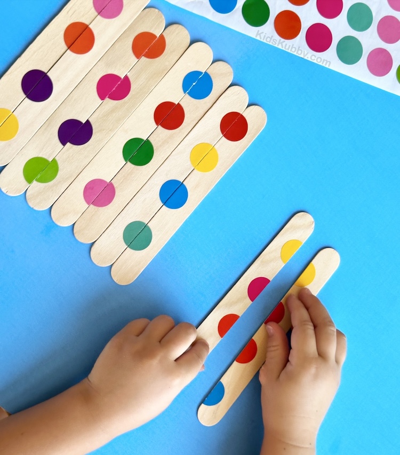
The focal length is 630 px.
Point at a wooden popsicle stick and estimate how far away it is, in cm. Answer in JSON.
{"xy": [129, 132], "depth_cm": 40.9}
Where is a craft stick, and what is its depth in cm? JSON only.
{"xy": [113, 115], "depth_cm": 40.5}
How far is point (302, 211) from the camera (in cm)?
43.9
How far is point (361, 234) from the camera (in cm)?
44.5
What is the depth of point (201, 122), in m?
0.416
